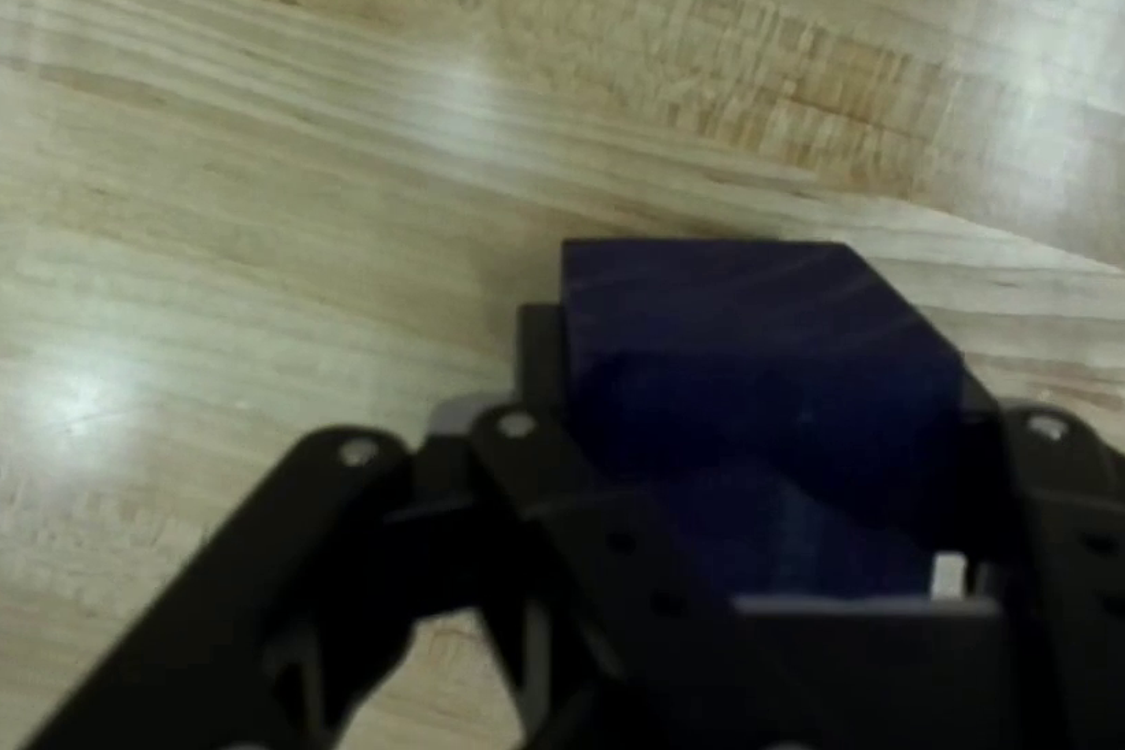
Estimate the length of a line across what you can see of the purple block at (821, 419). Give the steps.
True size ≈ 5.4 cm
Edge pixels: (567, 412), (967, 424)
Apparent size = √((967 - 567)² + (424 - 412)²) = 400 px
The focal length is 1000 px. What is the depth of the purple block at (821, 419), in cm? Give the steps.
Depth = focal length · true size / apparent size = 1000 · 5.4 / 400 = 13.5 cm
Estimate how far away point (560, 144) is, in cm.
18.3
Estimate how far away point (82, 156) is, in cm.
18.5
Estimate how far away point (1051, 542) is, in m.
0.095
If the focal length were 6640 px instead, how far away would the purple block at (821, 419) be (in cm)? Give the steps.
Depth = focal length · true size / apparent size = 6640 · 5.4 / 400 = 89.6 cm
